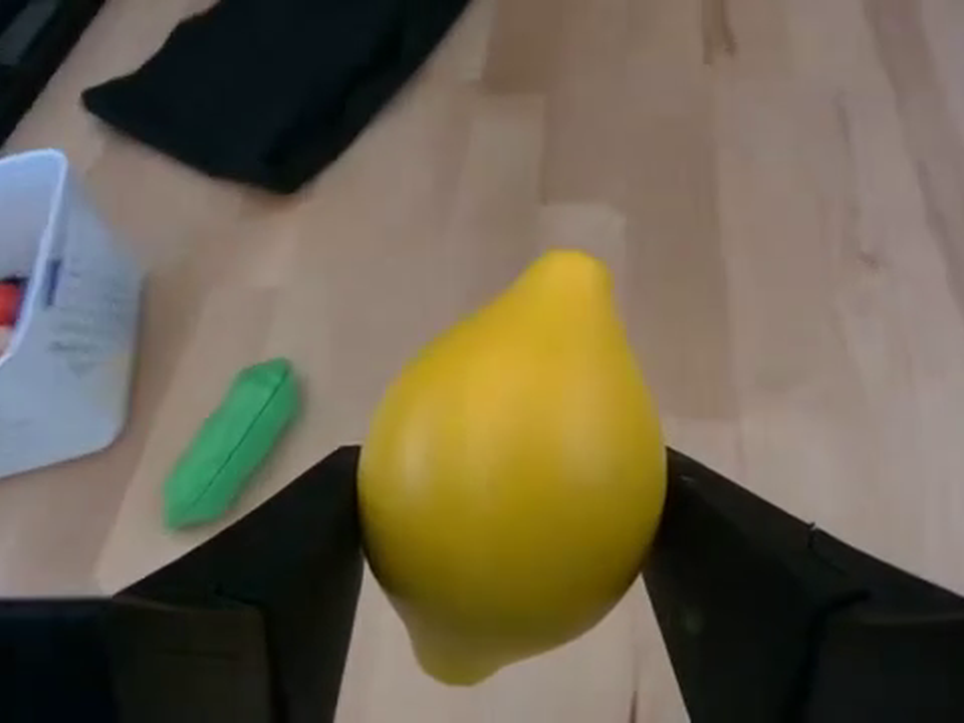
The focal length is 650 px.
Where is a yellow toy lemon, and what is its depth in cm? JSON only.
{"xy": [511, 470], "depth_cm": 7.6}
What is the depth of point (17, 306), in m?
0.344
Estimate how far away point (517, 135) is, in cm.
39.6
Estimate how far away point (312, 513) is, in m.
0.080
